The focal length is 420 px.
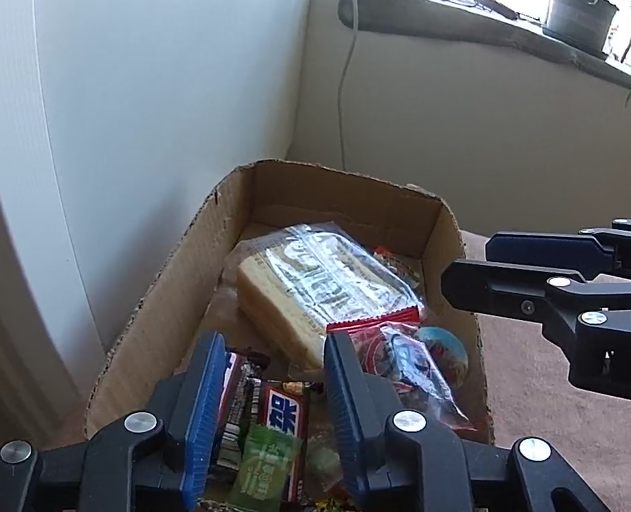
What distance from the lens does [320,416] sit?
0.727ft

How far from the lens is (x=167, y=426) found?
7.8 cm

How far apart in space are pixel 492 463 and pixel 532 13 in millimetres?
1536

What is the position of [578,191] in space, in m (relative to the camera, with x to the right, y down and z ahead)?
(0.527, -0.120, 0.716)

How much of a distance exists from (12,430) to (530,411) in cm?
44.6

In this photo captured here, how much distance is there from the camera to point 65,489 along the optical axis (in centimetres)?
6.0

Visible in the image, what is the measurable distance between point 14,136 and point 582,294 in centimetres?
19.3

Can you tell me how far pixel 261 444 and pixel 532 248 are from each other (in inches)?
5.78

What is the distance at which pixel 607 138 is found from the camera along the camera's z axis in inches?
25.47

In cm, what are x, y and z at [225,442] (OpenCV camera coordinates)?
(-4.2, 9.1, 18.7)

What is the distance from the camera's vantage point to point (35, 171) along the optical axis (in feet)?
0.452

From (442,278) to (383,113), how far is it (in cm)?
61.8

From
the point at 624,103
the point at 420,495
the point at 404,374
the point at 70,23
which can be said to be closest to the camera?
the point at 420,495

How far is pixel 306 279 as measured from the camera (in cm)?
24.9

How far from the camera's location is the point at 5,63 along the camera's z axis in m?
0.103

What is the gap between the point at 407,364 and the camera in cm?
19.4

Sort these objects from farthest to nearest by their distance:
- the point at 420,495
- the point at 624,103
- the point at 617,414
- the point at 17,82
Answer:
the point at 624,103
the point at 617,414
the point at 17,82
the point at 420,495

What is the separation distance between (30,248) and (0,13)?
0.095m

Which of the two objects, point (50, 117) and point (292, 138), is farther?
point (292, 138)

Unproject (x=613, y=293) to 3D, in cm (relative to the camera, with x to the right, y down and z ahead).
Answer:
(8.5, 1.2, 9.8)

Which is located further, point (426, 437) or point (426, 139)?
point (426, 139)

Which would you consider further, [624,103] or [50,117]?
[624,103]

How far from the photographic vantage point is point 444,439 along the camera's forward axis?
75mm
